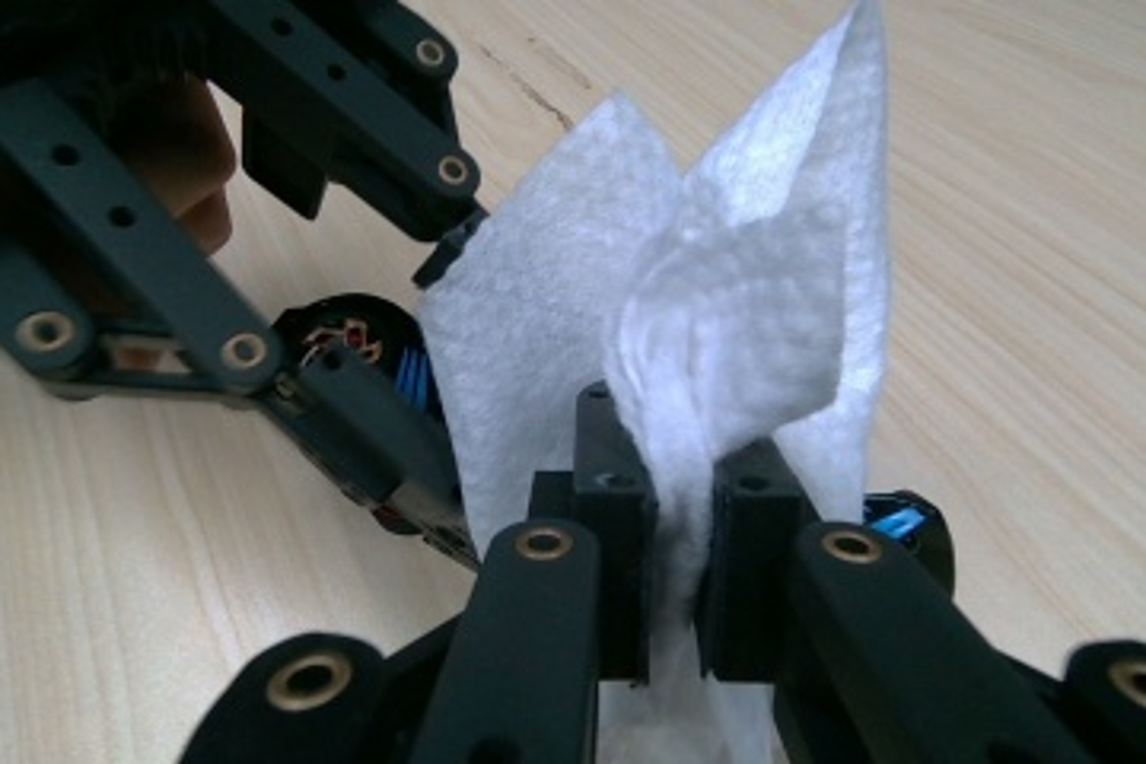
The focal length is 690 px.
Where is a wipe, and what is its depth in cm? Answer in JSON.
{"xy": [689, 288], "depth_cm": 9.0}
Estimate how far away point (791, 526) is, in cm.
7.4
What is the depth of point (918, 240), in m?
0.250
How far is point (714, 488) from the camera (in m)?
0.082
